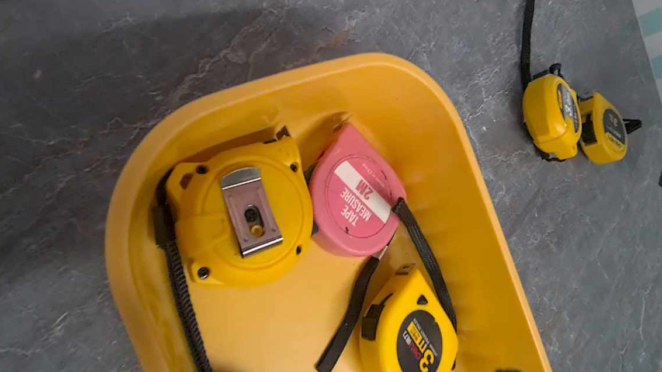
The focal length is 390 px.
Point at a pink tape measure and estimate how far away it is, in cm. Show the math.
Pixel: (356, 188)
Edge pixels: (321, 246), (383, 158)
Span in the image = √((383 − 321)² + (246 − 158)²) = 108 px
Real span ≈ 5.9 cm
Distance from the camera = focal length × real span / span in the image = 390 × 5.9 / 108 = 21.3 cm
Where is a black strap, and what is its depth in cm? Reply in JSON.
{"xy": [333, 351], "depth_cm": 21.3}
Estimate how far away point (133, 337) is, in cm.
11.7
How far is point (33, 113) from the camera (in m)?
0.162
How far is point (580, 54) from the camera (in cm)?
41.2
